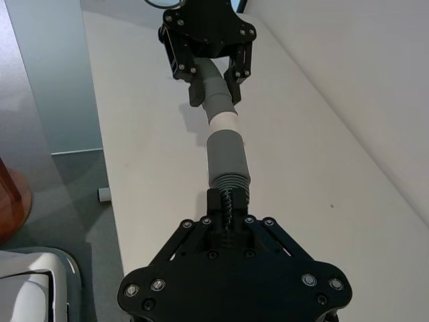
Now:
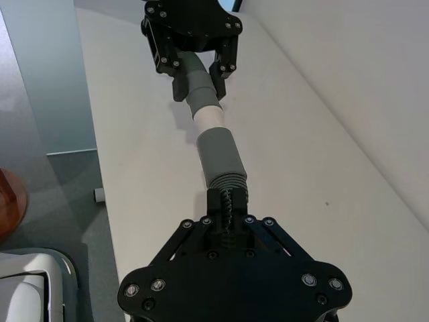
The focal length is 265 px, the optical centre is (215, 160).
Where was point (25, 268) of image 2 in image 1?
[30, 267]
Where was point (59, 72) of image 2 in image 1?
[65, 72]
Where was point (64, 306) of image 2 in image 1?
[68, 305]
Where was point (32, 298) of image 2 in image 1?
[37, 297]
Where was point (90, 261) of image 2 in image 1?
[93, 261]
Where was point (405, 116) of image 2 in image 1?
[412, 118]
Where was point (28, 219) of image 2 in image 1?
[33, 218]
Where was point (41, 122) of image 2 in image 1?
[46, 122]
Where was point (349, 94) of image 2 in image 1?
[355, 96]
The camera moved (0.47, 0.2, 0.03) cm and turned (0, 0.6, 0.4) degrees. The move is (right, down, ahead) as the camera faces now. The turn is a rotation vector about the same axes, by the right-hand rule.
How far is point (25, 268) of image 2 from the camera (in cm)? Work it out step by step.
Same point in image 1: (30, 267)
Lens distortion: small
Corrected for the turn = (30, 267) rotated by (0, -0.6, -0.4) degrees = (27, 269)
Parallax in x = 27 - 25 = 2 px, too small to triangulate
Estimated depth ≈ 63.0 cm
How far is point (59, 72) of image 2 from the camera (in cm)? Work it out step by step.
Same point in image 1: (65, 72)
Lens distortion: small
Corrected for the turn = (65, 72) rotated by (0, -0.6, -0.4) degrees = (61, 73)
Parallax in x = 61 - 59 = 2 px, too small to triangulate
Estimated depth ≈ 88.2 cm
